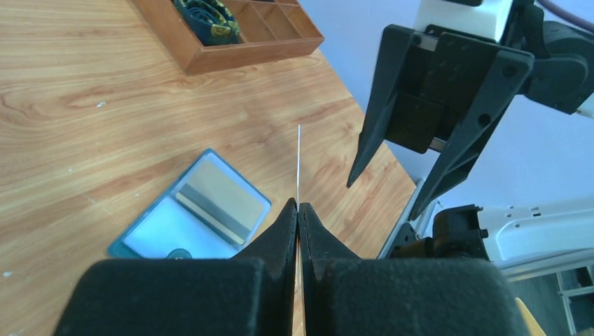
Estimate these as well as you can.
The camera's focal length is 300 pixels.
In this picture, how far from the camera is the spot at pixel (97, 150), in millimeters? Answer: 281 mm
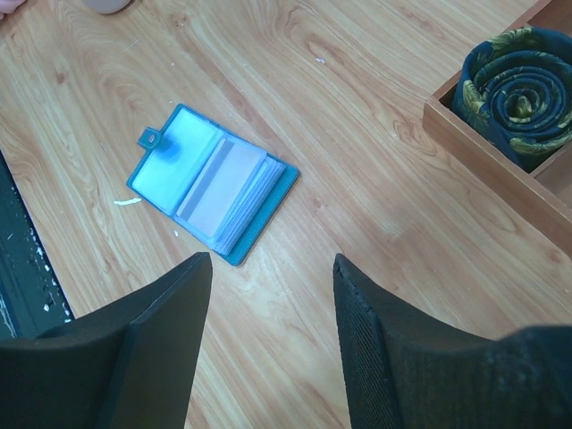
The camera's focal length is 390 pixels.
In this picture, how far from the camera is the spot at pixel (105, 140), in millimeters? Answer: 428 mm
